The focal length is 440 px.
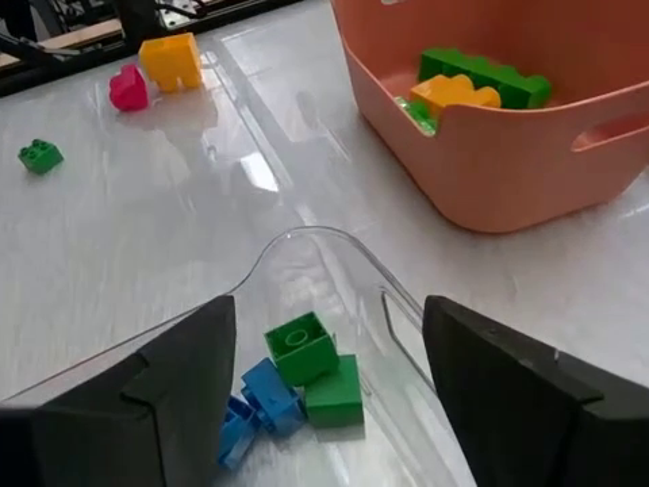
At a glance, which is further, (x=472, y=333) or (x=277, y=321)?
(x=277, y=321)

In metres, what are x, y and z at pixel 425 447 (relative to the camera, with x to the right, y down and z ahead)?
(0.055, 0.113, 0.248)

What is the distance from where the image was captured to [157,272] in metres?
0.351

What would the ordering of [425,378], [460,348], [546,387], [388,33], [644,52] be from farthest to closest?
[388,33]
[644,52]
[425,378]
[460,348]
[546,387]

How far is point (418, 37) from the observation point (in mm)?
455

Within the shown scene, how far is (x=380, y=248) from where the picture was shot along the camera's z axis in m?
0.343

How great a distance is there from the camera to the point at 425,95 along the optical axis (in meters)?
0.415

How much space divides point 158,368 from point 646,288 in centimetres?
33.0

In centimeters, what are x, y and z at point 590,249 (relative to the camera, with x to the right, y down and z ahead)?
(18.5, 0.4, 32.4)

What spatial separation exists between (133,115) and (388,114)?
335 mm

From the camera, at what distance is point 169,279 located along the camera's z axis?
1.128 ft

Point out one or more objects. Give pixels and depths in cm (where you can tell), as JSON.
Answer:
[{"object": "clear tray", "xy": [318, 249]}, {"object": "orange bin", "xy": [527, 122], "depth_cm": 24.4}]

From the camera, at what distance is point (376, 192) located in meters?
0.385

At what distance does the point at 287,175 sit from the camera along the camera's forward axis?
0.414 metres

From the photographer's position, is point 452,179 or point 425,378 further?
point 452,179

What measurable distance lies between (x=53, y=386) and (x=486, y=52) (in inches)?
19.77

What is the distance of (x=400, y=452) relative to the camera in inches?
9.75

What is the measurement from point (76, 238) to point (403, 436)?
0.327 metres
